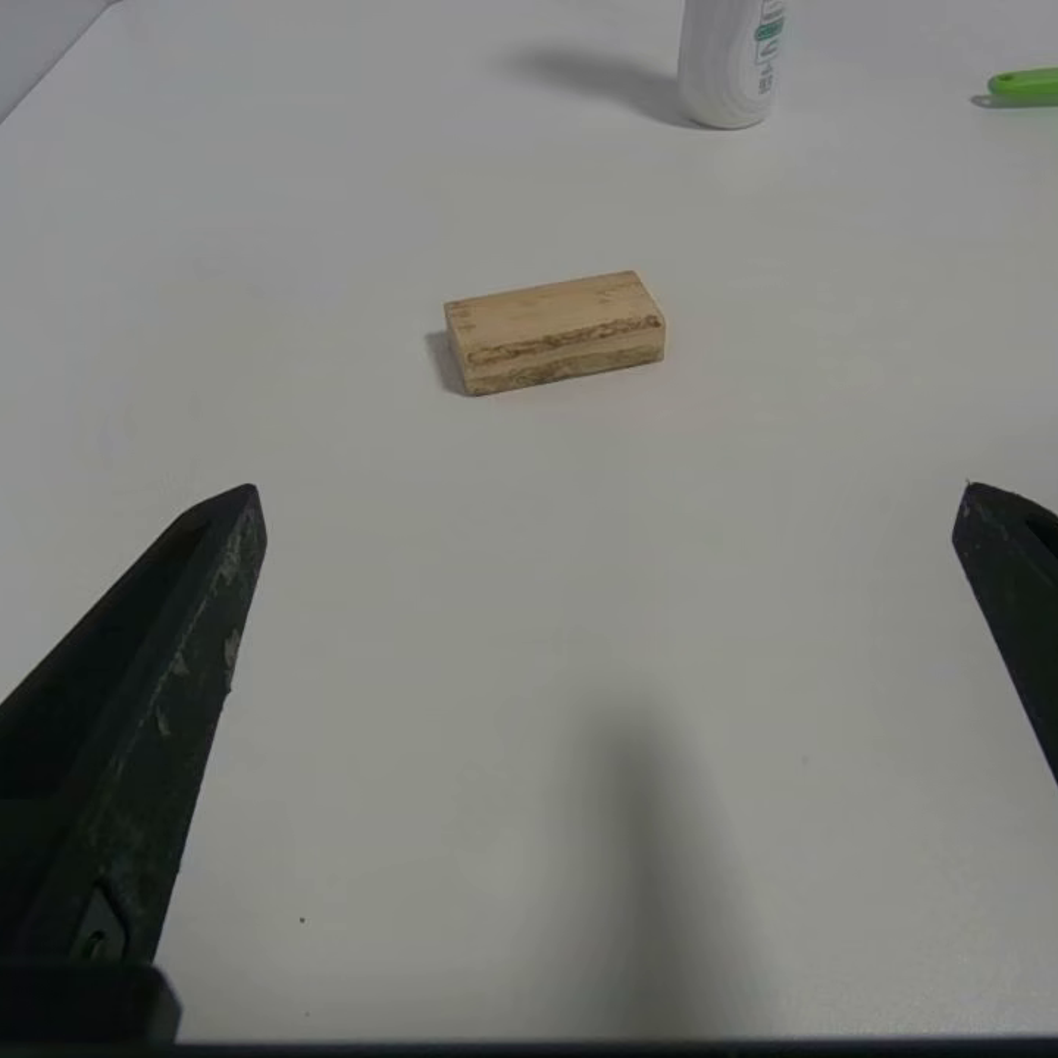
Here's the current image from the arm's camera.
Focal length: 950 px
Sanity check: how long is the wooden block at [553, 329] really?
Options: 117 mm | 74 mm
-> 74 mm
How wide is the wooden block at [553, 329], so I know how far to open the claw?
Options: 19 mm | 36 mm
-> 36 mm
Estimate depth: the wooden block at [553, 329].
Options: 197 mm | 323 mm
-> 323 mm
